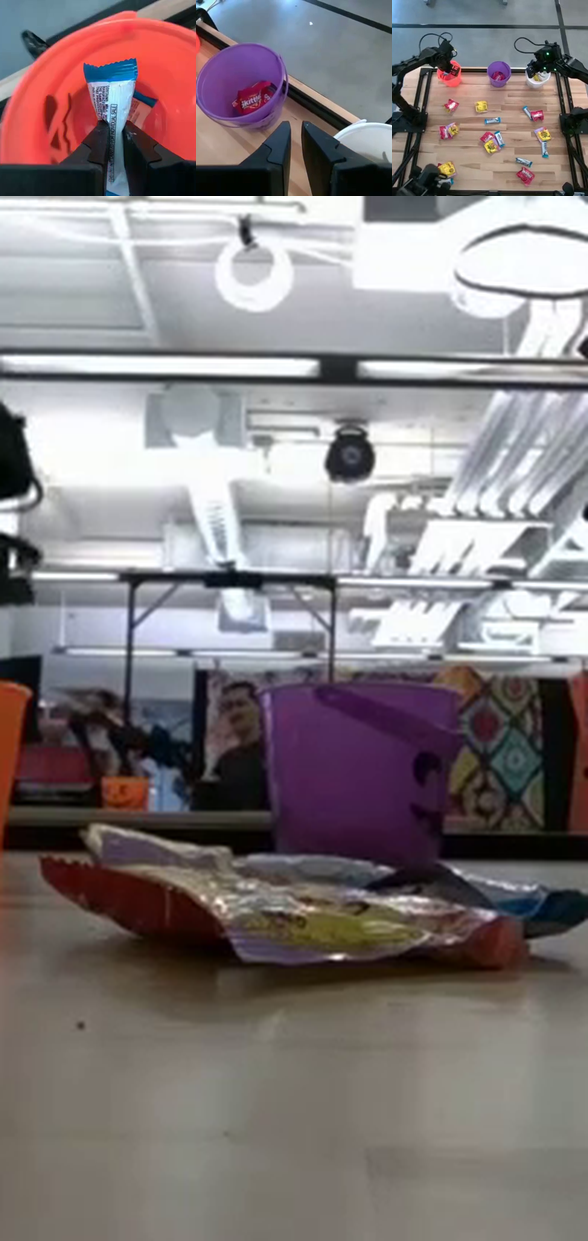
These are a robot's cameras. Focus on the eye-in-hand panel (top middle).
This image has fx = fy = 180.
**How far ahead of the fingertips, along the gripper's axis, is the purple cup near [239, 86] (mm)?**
Moving straight along its axis, the tool tip reaches the level of the purple cup near [239, 86] after 268 mm.

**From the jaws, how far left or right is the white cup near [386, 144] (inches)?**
Relative to the jaws, the side-to-side position of the white cup near [386, 144] is 5.4 in to the right.

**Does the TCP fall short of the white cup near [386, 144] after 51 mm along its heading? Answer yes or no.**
Yes.

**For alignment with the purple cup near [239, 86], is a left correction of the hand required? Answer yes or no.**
Yes.

